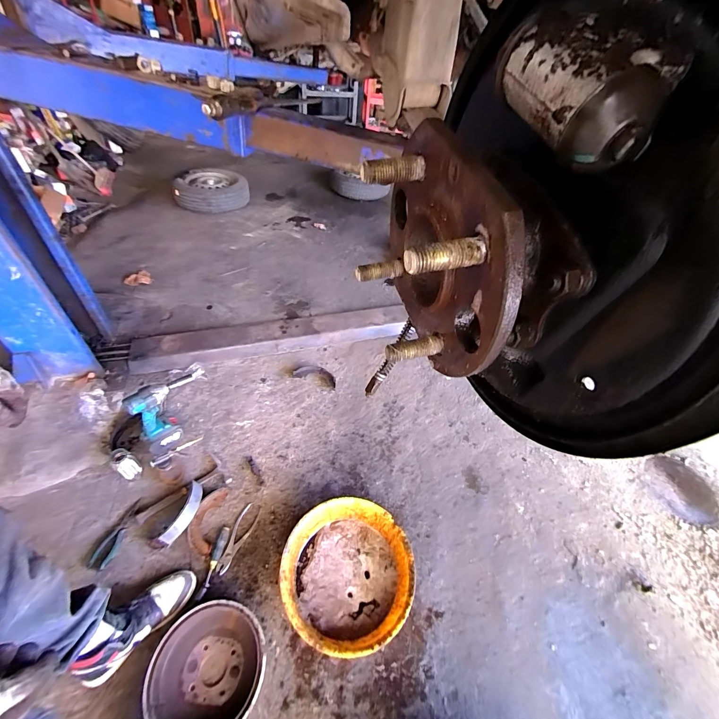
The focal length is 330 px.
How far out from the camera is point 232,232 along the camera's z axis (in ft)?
8.017

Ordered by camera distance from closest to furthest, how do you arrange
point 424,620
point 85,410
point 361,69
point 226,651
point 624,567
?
point 226,651 < point 424,620 < point 624,567 < point 85,410 < point 361,69

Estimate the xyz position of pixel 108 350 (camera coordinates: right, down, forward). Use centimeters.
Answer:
(-108.7, -3.8, 141.6)

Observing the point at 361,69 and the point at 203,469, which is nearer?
the point at 203,469

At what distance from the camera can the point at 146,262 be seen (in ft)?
6.657

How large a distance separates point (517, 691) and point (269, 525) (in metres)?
0.769

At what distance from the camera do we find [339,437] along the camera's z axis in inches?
50.43

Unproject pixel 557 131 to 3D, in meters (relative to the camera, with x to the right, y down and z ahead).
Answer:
(0.071, -0.082, 0.117)

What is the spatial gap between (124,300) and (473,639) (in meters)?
2.012

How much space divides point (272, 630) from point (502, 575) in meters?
0.671

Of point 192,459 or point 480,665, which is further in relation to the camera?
point 192,459

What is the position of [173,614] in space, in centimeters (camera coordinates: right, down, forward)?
(-47.0, 64.2, 82.4)

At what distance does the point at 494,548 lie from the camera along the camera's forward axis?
1.041m

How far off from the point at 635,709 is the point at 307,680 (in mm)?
798

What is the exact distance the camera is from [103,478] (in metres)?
1.076

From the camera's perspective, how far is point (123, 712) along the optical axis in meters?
0.706

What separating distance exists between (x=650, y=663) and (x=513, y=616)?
1.157 ft

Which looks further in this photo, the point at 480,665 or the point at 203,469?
the point at 203,469

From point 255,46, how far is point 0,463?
2254mm

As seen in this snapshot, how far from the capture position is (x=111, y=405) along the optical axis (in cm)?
123.8

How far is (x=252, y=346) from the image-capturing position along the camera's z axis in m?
1.537

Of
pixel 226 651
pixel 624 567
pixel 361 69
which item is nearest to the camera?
pixel 226 651

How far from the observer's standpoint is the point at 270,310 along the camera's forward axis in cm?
180.3
